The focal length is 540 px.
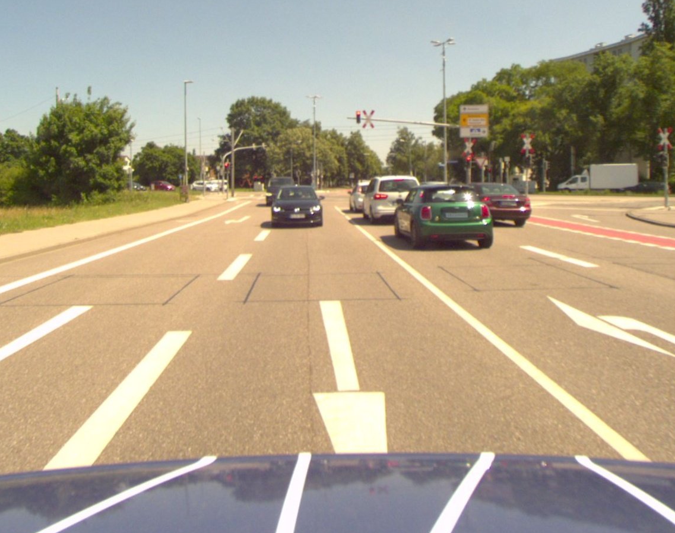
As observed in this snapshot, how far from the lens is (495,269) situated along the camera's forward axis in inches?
397

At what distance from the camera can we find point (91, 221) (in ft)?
68.9

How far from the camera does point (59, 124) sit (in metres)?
47.7

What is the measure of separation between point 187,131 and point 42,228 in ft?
69.5

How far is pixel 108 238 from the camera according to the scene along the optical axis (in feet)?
53.4

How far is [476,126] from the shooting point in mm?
35633

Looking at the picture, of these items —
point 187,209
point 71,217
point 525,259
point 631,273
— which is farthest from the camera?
point 187,209

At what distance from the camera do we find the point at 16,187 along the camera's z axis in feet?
164

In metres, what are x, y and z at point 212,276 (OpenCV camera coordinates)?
(-2.25, 0.15, 9.57)

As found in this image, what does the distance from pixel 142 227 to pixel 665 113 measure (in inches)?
2276

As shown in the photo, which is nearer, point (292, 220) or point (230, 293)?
point (230, 293)

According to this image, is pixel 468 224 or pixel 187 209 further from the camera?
pixel 187 209

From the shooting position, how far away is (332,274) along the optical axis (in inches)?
380

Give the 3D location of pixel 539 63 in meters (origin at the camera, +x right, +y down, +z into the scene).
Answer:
(27.48, -27.94, 72.39)

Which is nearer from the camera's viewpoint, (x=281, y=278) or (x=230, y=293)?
(x=230, y=293)

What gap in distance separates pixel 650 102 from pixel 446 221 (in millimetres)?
58991

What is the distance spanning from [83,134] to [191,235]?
38.3 metres

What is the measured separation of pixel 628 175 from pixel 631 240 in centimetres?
4871

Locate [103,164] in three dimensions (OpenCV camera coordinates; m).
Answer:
(-21.57, -9.37, 47.48)

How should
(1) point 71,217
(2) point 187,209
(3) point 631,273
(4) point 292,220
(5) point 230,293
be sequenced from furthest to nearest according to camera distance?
1. (2) point 187,209
2. (1) point 71,217
3. (4) point 292,220
4. (3) point 631,273
5. (5) point 230,293

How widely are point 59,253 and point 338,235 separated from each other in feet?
25.1

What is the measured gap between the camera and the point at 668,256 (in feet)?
38.8

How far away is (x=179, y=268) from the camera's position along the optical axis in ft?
34.3
